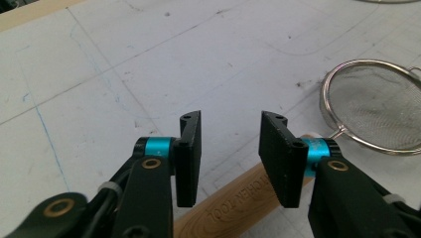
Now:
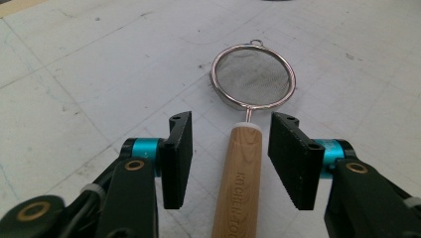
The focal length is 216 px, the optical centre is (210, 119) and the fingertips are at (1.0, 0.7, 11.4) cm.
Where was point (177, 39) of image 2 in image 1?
[264, 45]
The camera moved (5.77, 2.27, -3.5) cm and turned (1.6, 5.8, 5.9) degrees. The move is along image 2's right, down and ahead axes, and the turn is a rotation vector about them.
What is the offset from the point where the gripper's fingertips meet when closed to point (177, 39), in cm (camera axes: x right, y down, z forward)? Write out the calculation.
Match in image 1: (264, 45)
Lens distortion: small
Without the rotation = (264, 45) rotated by (-1.6, -5.8, -5.9) degrees = (234, 49)
Disparity in x = 234 − 177 = 57 px
Pixels from centre = 234 − 210 = 24 px
Depth = (focal length × move right − pixels from centre × move ahead) / disparity = (216 × 5.77 − 24 × (-3.5)) / 57 = (1246.32 − (-84)) / 57 = 1330.32 / 57 = 23.3 cm
Right of the camera = (x − centre x) × depth / focal length = (177 − 210) × 23.3 / 216 = -3.6 cm
Down from the camera = (y − centre y) × depth / focal length = (39 − 119) × 23.3 / 216 = -8.6 cm
From the fingertips = (right, down, depth) − fingertips = (-3.6, -8.6, 23.3) − (1.0, 0.7, 11.4) = (-4.6, -9.3, 11.9) cm
Between the fingers? no
